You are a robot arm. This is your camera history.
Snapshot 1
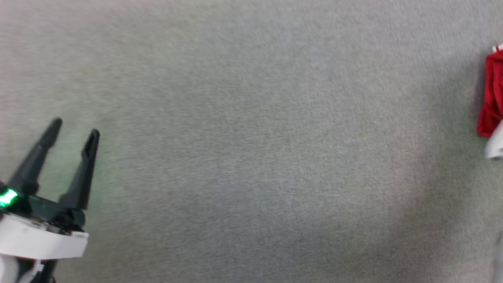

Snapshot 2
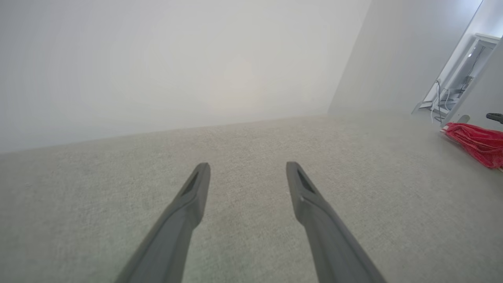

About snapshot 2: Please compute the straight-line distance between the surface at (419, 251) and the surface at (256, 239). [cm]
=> 15.6
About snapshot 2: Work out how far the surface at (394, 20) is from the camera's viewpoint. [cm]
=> 66.5
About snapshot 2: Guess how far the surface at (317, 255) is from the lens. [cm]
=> 6.4
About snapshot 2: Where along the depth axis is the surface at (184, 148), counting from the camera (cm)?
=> 26.4
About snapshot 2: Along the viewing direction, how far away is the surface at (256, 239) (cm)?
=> 16.3
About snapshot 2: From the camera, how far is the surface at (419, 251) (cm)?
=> 17.1
